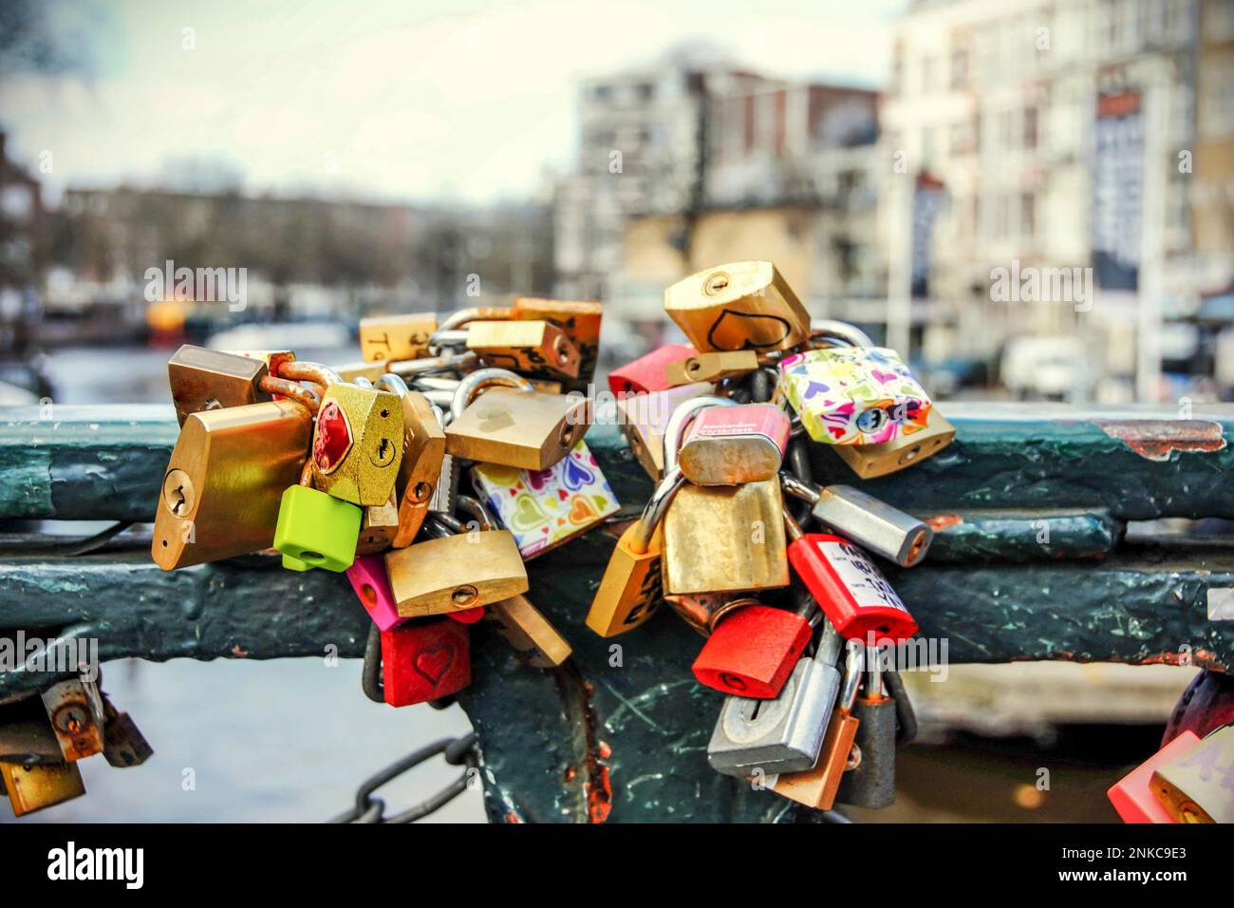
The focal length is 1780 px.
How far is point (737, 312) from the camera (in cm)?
56.5
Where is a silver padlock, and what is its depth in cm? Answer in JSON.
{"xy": [780, 718], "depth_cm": 51.9}
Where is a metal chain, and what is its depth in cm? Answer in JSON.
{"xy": [408, 763], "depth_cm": 66.8}
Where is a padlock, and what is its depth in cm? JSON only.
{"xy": [832, 747], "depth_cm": 52.2}
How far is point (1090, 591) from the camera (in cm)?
56.8
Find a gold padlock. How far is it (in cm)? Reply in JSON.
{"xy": [229, 482], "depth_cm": 49.0}
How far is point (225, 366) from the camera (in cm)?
52.2
